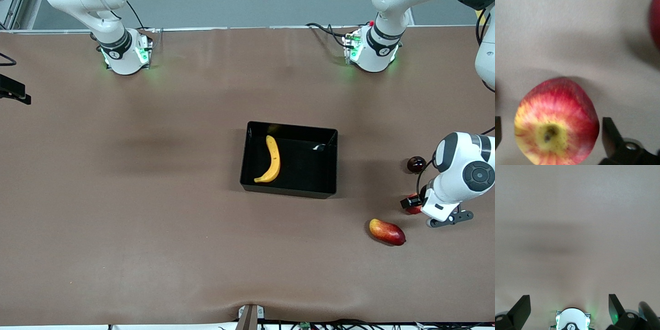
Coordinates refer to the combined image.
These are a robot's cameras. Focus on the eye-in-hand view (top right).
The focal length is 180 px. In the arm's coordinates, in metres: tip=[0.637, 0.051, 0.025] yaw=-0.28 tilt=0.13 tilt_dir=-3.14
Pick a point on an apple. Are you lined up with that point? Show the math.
Apple: pixel (557, 127)
Where the gripper would land: (551, 127)
Error right in the picture ≈ 0.011 m
Error up in the picture ≈ 0.017 m
Picture right, in the arm's axes = (cos(yaw), sin(yaw)) = (cos(-0.28), sin(-0.28)) = (0.961, -0.276)
Picture up, in the arm's axes = (-sin(yaw), cos(yaw)) = (0.276, 0.961)
Move = error right × picture right + error up × picture up = 0.011 × (0.961, -0.276) + 0.017 × (0.276, 0.961) = (0.015, 0.013) m
Goal = tip + move = (0.637, 0.051) + (0.015, 0.013) = (0.652, 0.064) m
Distance to move = √(0.015² + 0.013²) = 0.01985 m
Lined up (within 0.02 m)? 0.01985 < 0.02, so yes
